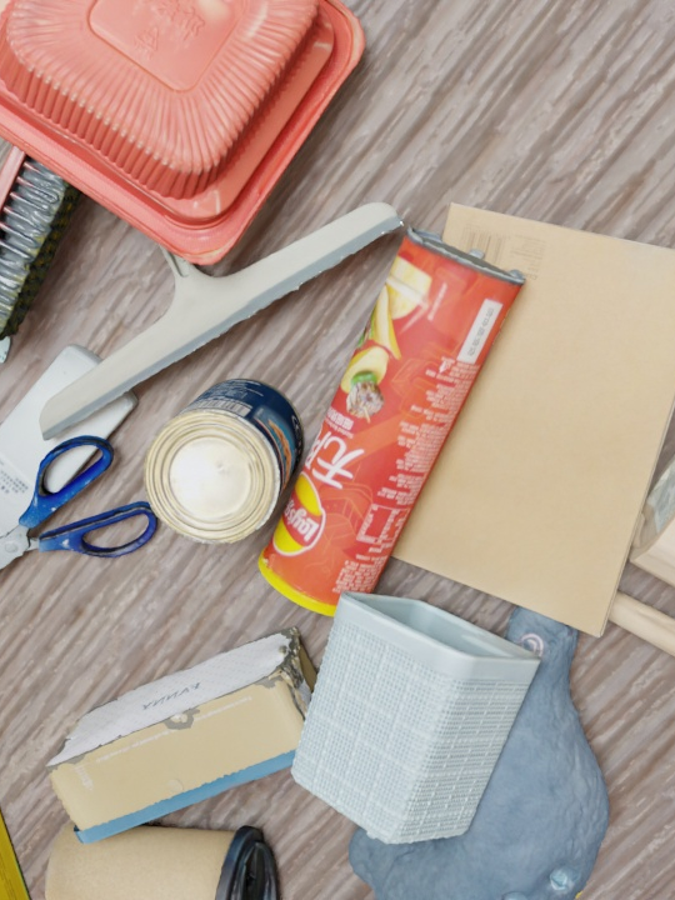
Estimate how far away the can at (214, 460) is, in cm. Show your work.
Edges: (227, 380), (225, 543)
Actual span across the view ≈ 9.3 cm
Apparent span = √((227 - 225)² + (543 - 380)²) = 163 px
Focal length ≈ 1150 px
Depth = focal length · actual span / apparent span = 1150 · 9.3 / 163 = 65.6 cm
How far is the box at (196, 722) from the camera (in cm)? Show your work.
Edges: (52, 786), (315, 682)
Actual span across the view ≈ 17.5 cm
Apparent span = √((315 - 52)² + (786 - 682)²) = 283 px
Depth = focal length · actual span / apparent span = 1150 · 17.5 / 283 = 71.1 cm
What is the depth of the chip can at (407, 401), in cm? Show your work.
Edges: (467, 252), (304, 608)
Actual span across the view ≈ 21.9 cm
Apparent span = √((467 - 304)² + (608 - 252)²) = 392 px
Depth = focal length · actual span / apparent span = 1150 · 21.9 / 392 = 64.2 cm
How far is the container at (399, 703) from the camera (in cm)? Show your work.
Edges: (447, 612), (356, 825)
Actual span across the view ≈ 12.8 cm
Apparent span = √((447 - 356)² + (825 - 612)²) = 232 px
Depth = focal length · actual span / apparent span = 1150 · 12.8 / 232 = 63.4 cm
